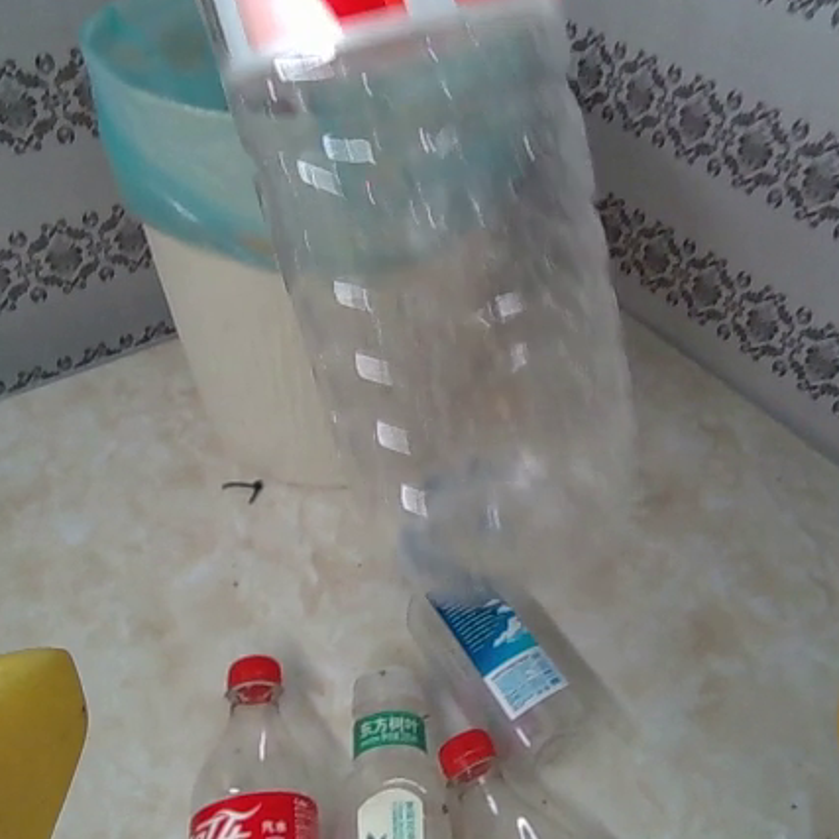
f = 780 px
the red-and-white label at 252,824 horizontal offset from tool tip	left: 10 cm
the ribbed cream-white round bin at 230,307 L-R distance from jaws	left: 14 cm
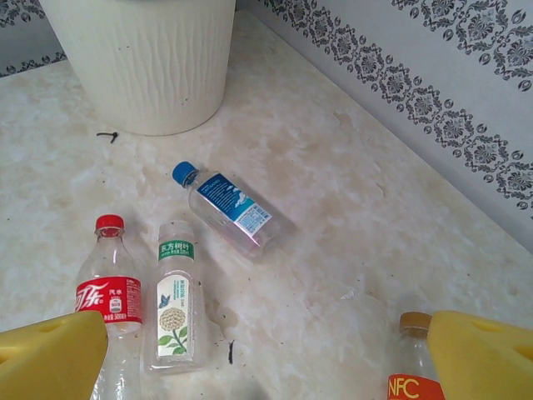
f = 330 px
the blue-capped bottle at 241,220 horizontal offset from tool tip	left: 3 cm
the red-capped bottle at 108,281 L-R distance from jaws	left: 16 cm
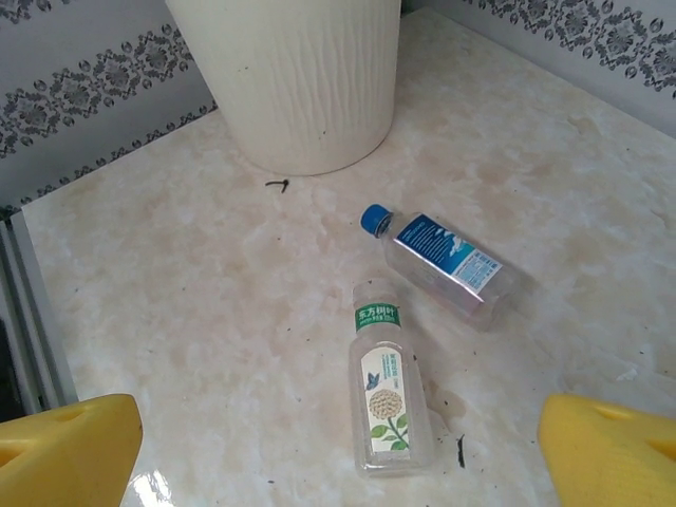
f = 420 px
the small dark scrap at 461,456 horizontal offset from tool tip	right: 10 cm
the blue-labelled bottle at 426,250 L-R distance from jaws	right: 8 cm
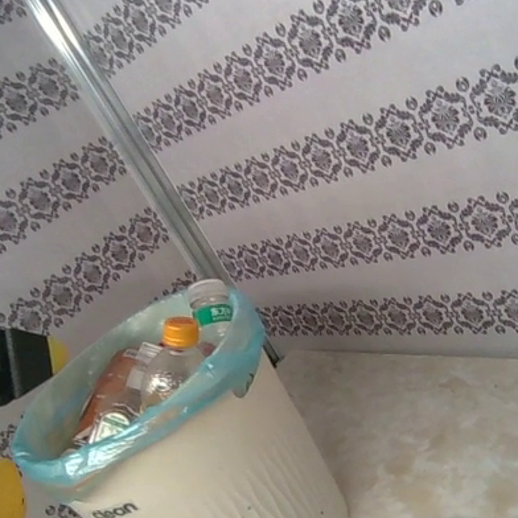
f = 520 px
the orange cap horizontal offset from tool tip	left: 8 cm
